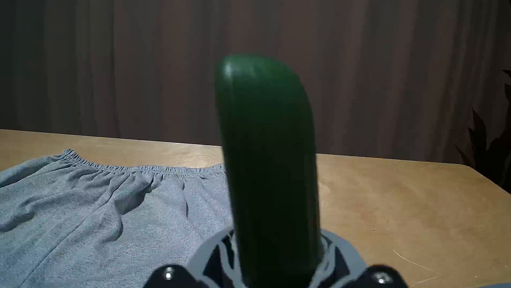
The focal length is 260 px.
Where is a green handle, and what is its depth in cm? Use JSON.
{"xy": [262, 101], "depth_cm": 7.0}
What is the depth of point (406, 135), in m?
1.11
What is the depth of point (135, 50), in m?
1.00
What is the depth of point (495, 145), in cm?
91.0
